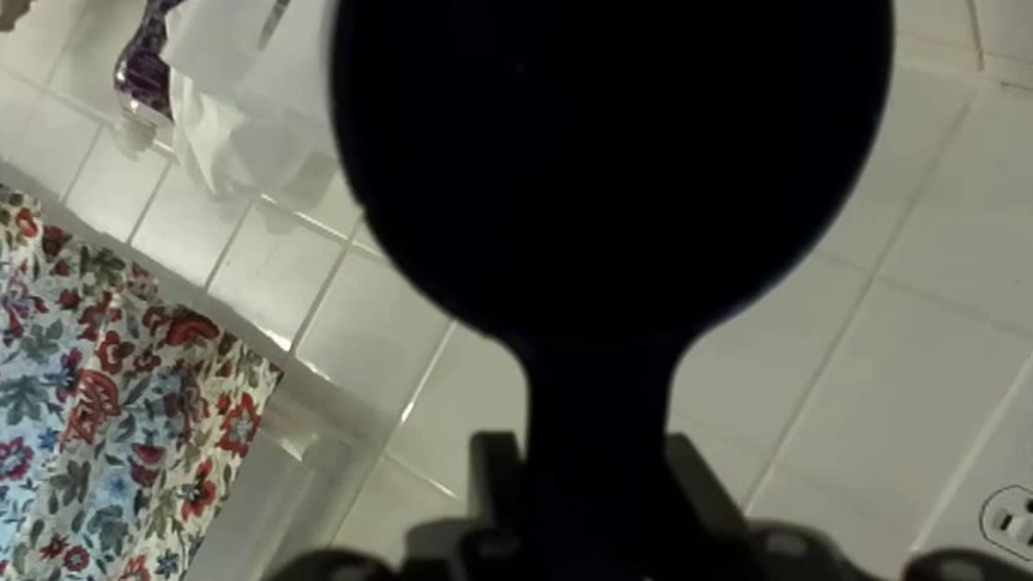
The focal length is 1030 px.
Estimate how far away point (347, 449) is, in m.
0.711
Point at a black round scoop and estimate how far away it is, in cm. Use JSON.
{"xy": [615, 43], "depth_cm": 13.8}
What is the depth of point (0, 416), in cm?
80.5
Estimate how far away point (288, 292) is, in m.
0.773
